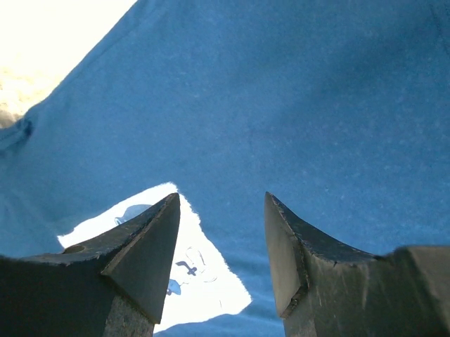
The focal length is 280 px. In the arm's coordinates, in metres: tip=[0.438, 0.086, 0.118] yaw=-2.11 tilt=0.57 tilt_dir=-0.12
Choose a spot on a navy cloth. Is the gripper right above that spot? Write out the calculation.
Navy cloth: pixel (313, 103)
Where the gripper would land: (255, 148)
Error right in the image ≈ 0.046 m
Error up in the image ≈ 0.040 m
Image right, in the arm's axes = (cos(yaw), sin(yaw)) = (cos(-2.11), sin(-2.11)) = (-0.513, -0.858)
Image up, in the arm's axes = (-sin(yaw), cos(yaw)) = (0.858, -0.513)
Move = error right × image right + error up × image up = 0.046 × (-0.513, -0.858) + 0.040 × (0.858, -0.513) = (0.011, -0.060) m
Target = tip + move = (0.438, 0.086) + (0.011, -0.060) = (0.449, 0.026) m
Distance to move = √(0.011² + (-0.060)²) = 0.061 m
Lined up (within 0.02 m)? 0.061 ≥ 0.02, so no
